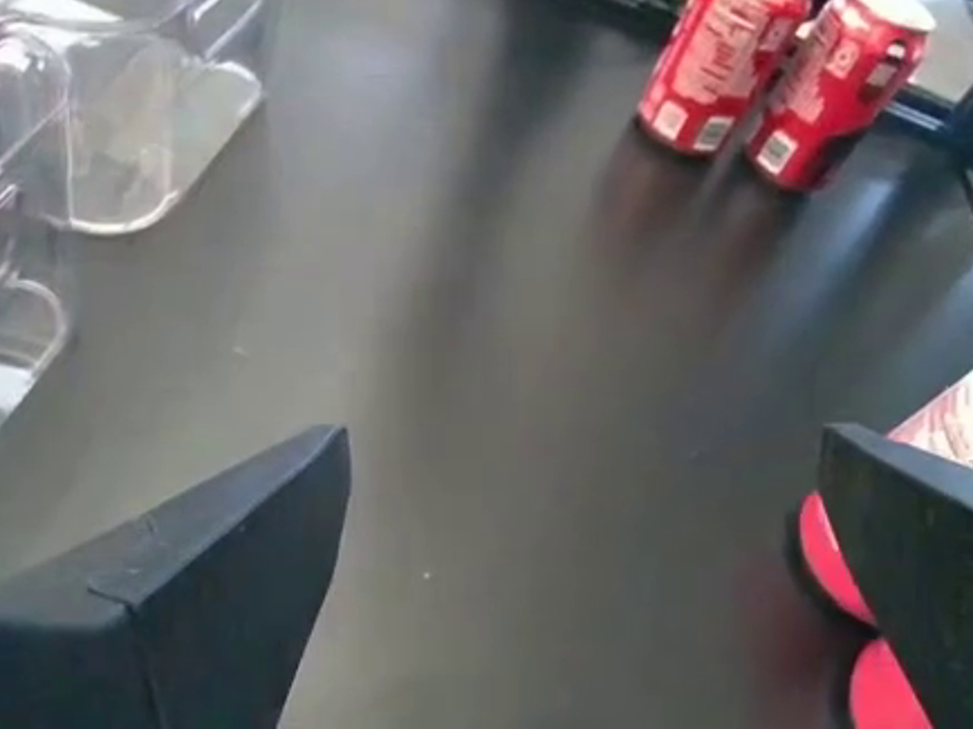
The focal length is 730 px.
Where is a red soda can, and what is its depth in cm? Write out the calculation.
Pixel: (859, 57)
Edge pixels: (797, 55), (878, 116)
Size in pixels = √((878 - 797)² + (116 - 55)²) = 101 px
Physical size ≈ 6.0 cm
Distance from the camera = focal length × physical size / size in pixels = 730 × 6.0 / 101 = 43.4 cm
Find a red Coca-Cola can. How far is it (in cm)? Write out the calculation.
Pixel: (749, 7)
Edge pixels: (680, 22), (774, 70)
Size in pixels = √((774 - 680)² + (70 - 22)²) = 106 px
Physical size ≈ 6.1 cm
Distance from the camera = focal length × physical size / size in pixels = 730 × 6.1 / 106 = 42.0 cm
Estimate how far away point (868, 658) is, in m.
0.273
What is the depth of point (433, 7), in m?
0.491
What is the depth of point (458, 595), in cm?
25.6
